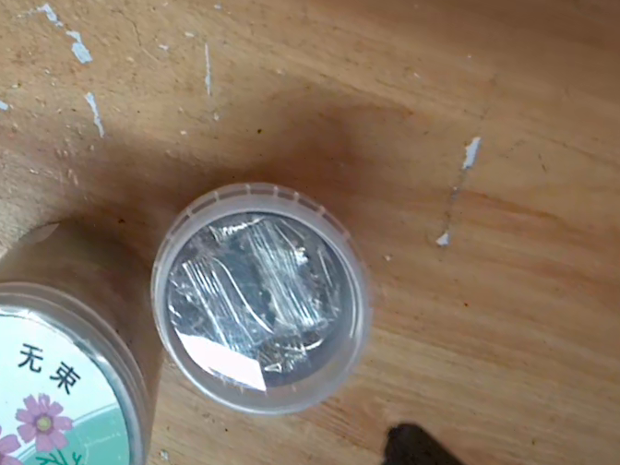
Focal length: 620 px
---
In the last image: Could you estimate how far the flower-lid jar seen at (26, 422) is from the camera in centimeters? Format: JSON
{"result_cm": 19.2}
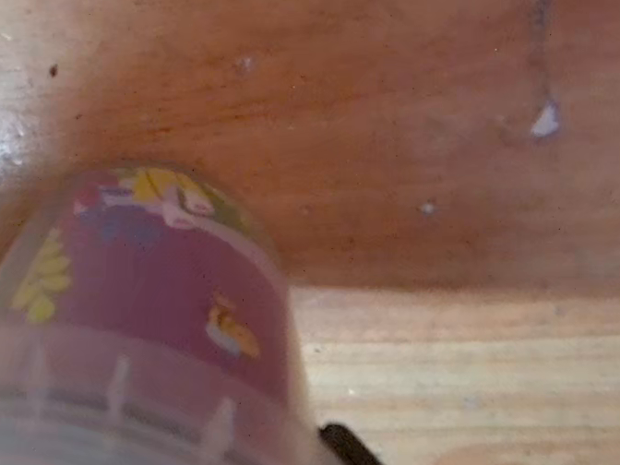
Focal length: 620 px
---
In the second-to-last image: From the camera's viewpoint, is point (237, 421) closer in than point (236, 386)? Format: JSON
{"result": false}
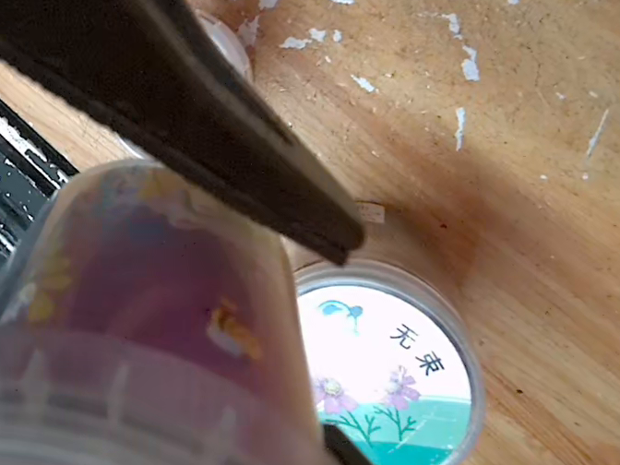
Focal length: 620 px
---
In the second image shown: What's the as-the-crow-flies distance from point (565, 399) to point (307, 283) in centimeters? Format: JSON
{"result_cm": 5.1}
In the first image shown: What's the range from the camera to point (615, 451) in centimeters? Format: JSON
{"result_cm": 31.3}
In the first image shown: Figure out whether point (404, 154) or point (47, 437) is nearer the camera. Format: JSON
{"result": "point (47, 437)"}
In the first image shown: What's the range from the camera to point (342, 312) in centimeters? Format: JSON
{"result_cm": 22.0}
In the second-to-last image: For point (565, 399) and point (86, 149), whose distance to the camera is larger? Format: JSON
{"result": "point (565, 399)"}
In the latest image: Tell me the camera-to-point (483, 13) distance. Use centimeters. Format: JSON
{"result_cm": 31.2}
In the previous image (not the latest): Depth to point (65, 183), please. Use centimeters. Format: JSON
{"result_cm": 11.1}
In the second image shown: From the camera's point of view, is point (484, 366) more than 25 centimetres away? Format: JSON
{"result": false}
